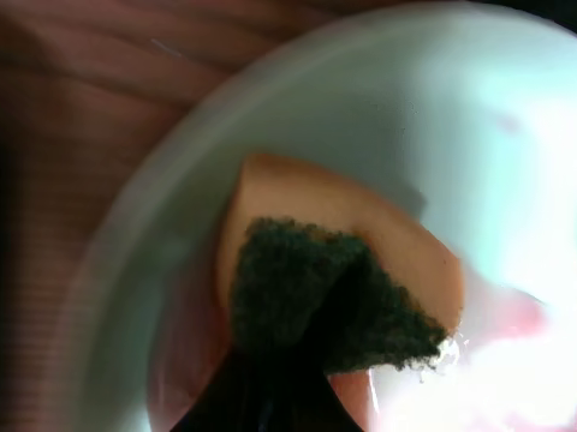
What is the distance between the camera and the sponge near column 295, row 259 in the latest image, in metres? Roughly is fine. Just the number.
0.10
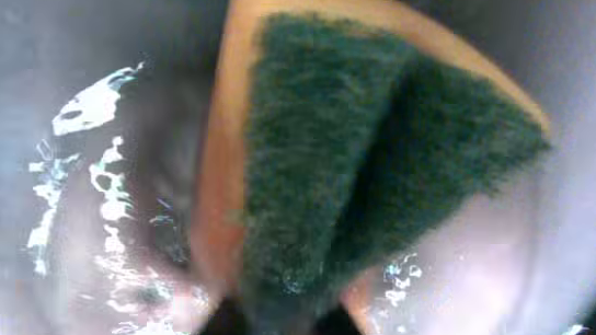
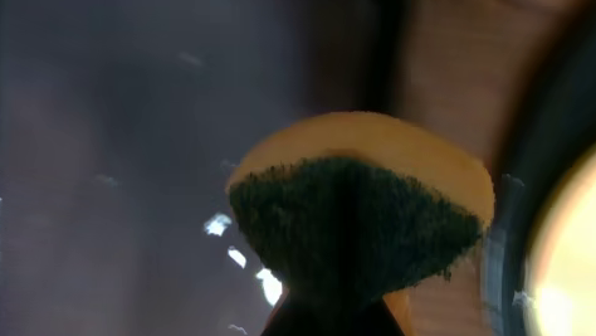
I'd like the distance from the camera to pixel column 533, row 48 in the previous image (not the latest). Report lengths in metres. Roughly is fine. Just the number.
0.08
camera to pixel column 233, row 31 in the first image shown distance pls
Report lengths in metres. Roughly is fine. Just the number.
0.12
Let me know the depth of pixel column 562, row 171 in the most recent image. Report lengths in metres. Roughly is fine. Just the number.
0.19
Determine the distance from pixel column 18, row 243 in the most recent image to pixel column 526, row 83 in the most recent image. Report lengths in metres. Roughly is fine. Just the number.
0.26
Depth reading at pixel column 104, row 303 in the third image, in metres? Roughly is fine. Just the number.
0.22
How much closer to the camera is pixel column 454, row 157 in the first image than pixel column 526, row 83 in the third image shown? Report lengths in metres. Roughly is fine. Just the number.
0.06
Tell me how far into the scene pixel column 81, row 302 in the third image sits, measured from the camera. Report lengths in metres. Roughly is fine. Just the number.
0.22
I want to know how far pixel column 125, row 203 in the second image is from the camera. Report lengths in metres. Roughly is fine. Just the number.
0.08
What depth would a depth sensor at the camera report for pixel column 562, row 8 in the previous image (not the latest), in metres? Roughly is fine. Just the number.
0.08
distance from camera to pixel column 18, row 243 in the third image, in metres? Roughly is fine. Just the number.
0.22
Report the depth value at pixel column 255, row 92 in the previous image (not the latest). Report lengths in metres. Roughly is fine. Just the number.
0.07
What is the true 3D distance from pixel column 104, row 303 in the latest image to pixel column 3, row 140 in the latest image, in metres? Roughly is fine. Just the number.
0.09
